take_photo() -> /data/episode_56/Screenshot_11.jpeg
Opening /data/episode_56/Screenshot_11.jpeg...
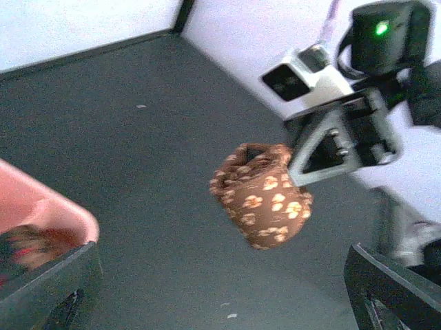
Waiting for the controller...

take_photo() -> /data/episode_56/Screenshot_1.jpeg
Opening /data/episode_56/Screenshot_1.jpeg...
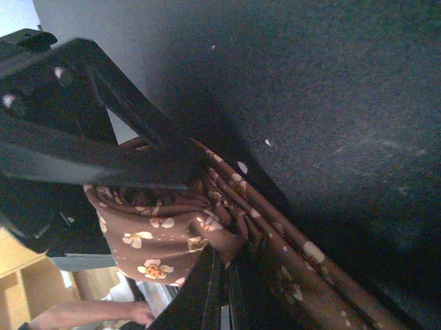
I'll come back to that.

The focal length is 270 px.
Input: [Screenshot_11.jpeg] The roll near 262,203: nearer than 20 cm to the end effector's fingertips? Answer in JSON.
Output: {"result": true}
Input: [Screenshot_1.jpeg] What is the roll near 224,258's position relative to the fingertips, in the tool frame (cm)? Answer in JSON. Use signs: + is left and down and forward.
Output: {"left_cm": 0.1, "down_cm": -1.2, "forward_cm": -1.1}
